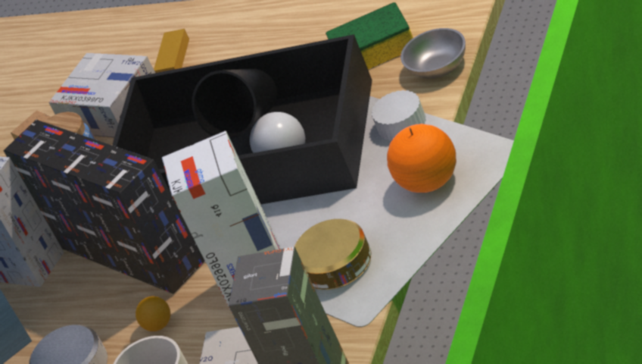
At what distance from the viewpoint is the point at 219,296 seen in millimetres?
2159

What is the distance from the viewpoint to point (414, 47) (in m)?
2.357

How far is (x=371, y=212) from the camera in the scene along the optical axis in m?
2.179

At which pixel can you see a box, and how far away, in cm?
(100, 89), 244.7 cm

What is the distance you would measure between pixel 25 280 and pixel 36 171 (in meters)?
0.159

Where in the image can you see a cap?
(397, 113)

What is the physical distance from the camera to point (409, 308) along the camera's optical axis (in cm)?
332.2

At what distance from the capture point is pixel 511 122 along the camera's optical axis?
3.606m

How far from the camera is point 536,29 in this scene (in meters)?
3.794

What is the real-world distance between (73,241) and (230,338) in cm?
31.1

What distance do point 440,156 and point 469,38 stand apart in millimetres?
287

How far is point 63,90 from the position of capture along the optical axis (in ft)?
8.114

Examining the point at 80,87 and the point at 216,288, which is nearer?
the point at 216,288

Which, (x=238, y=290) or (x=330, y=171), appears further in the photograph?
(x=330, y=171)

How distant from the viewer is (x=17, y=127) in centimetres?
247.7

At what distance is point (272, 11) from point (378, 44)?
0.239m

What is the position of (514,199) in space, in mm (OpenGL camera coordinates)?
(152, -13, -1485)

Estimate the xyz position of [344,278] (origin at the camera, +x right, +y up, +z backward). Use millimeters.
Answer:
(26, -107, -2091)

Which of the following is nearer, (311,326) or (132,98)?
(311,326)
